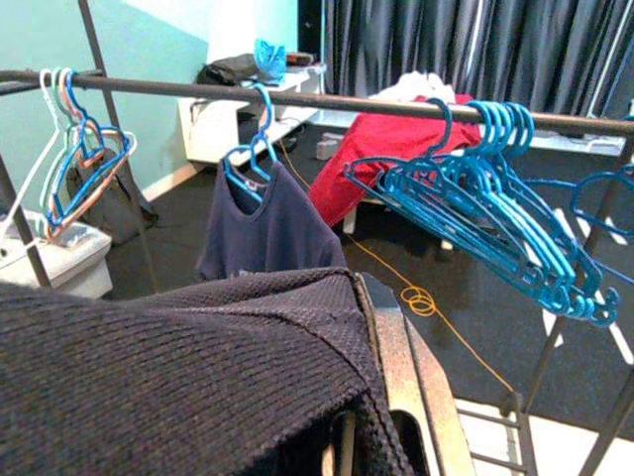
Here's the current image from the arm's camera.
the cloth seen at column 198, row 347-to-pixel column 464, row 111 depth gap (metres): 0.361
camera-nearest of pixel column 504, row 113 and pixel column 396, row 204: pixel column 504, row 113
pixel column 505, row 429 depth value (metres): 1.082
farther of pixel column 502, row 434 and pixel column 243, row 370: pixel column 502, row 434
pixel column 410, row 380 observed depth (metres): 0.068
